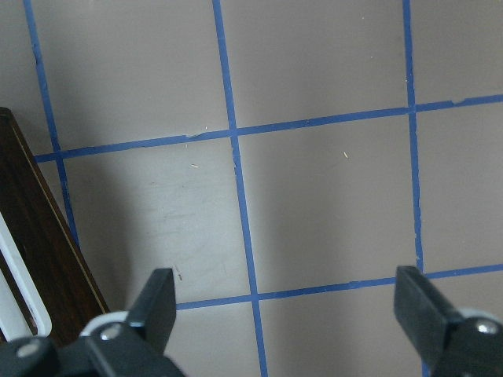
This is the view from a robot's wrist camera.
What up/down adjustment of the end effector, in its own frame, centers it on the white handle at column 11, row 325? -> down by 4.8 inches
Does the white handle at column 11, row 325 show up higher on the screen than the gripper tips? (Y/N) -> N
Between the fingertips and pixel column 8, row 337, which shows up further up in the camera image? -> the fingertips
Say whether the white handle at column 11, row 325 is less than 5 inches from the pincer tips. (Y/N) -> N
